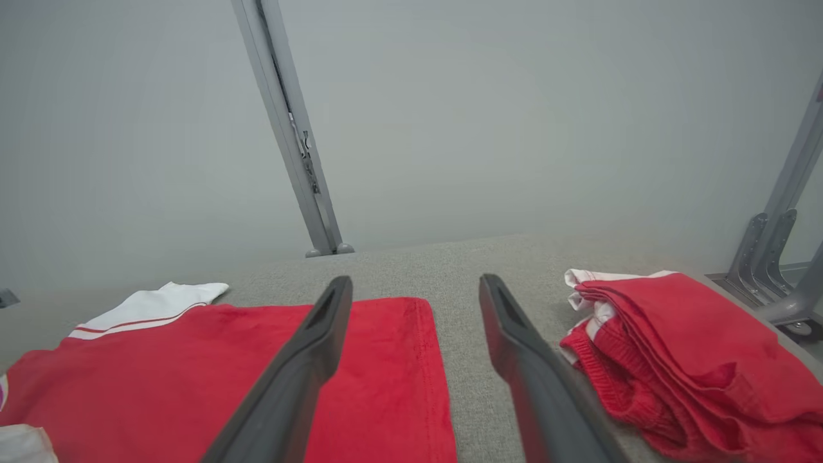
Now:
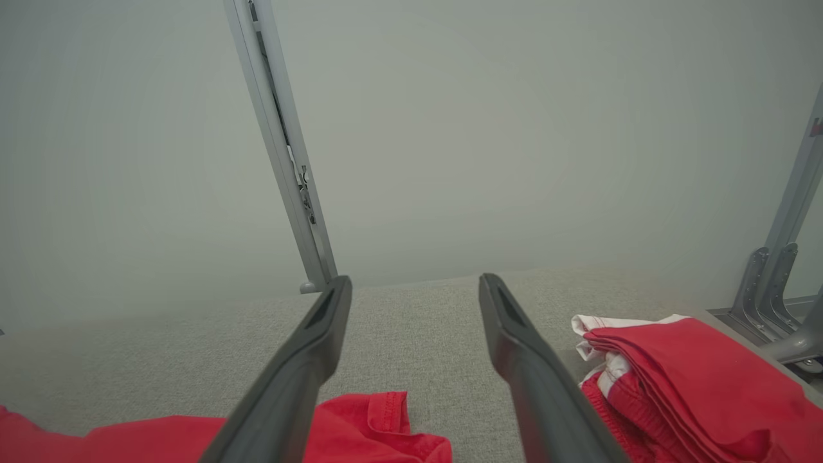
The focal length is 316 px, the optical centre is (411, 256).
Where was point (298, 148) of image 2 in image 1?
[299, 115]
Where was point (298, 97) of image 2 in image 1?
[297, 60]
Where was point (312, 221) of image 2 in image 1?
[316, 190]
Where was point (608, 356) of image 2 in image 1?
[596, 304]
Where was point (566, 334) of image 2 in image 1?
[560, 289]
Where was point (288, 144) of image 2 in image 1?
[289, 111]
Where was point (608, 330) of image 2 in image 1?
[598, 282]
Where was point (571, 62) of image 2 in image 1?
[576, 20]
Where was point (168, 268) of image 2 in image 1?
[176, 237]
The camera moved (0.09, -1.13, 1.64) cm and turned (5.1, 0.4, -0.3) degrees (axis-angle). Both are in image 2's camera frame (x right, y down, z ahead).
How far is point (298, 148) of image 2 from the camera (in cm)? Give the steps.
In image 1: (299, 115)
Lens distortion: small
With the camera's turn undone = (299, 115) rotated by (-5.1, -0.4, 0.3) degrees = (301, 147)
Parallax in x = 301 - 298 = 3 px, too small to triangulate
Depth by eye ≈ 63.4 cm
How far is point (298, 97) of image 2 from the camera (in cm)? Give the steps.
In image 1: (297, 60)
Lens distortion: small
With the camera's turn undone = (297, 60) rotated by (-5.1, -0.4, 0.3) degrees = (301, 96)
Parallax in x = 301 - 298 = 3 px, too small to triangulate
Depth by eye ≈ 59.7 cm
